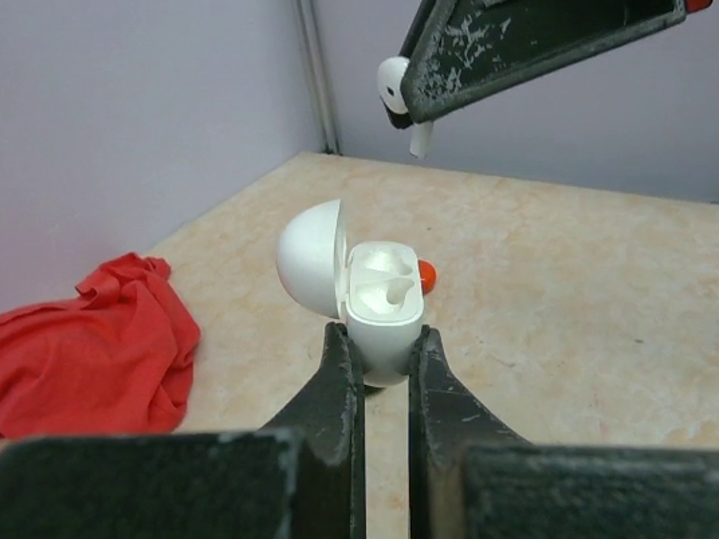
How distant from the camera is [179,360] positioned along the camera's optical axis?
0.49m

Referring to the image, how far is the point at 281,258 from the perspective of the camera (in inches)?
5.27

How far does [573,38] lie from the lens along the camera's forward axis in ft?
0.48

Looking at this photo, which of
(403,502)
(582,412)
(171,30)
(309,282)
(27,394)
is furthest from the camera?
(171,30)

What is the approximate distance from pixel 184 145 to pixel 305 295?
2.267ft

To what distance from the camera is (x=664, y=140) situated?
0.68 meters

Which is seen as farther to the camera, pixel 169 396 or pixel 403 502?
pixel 169 396

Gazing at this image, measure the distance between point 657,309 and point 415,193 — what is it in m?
0.37

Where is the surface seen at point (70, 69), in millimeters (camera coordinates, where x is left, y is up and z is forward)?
(326, 227, 608)

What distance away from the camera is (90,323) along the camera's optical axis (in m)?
0.49

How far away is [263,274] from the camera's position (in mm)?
644

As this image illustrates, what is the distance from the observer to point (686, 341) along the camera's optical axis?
1.473 feet

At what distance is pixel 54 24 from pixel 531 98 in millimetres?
602

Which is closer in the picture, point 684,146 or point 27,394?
point 27,394

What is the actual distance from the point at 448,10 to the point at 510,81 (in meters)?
0.03

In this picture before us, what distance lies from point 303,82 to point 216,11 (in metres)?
0.21

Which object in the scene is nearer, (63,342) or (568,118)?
(63,342)

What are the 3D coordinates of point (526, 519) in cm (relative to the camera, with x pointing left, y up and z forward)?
(-1.0, -1.5, 3.1)

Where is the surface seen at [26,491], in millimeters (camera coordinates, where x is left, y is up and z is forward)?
(21, -14, 35)

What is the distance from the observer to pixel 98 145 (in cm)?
65.3

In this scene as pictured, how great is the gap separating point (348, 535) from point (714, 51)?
740mm

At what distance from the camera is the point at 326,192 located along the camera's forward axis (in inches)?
31.77

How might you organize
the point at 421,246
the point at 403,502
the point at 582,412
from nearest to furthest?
the point at 403,502
the point at 582,412
the point at 421,246
